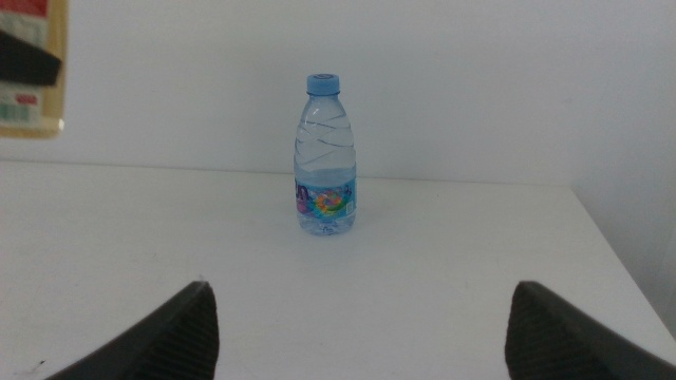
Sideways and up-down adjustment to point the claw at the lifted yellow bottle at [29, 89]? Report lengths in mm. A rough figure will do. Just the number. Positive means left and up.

[208, 24]

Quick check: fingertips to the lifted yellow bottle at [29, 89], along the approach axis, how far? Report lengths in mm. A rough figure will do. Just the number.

212

